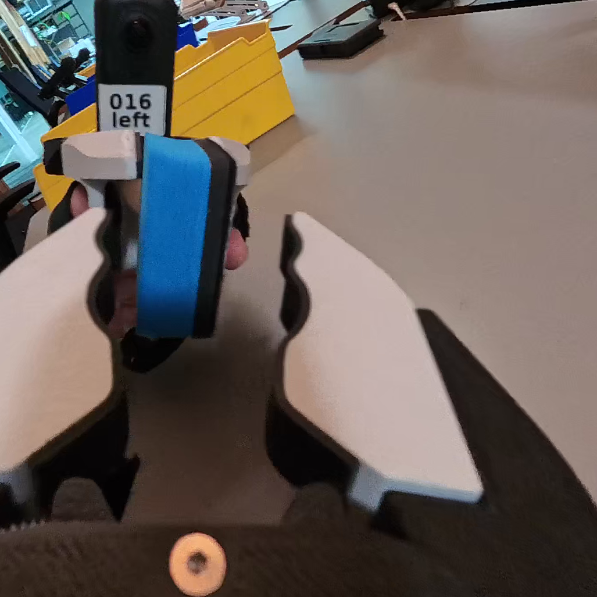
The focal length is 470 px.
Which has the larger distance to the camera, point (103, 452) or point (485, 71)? point (485, 71)
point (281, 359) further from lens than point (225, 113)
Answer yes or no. No
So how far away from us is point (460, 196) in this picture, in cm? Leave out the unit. 29
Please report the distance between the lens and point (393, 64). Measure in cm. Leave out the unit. 50
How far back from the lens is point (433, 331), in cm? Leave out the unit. 10
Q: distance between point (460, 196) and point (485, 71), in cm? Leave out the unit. 18
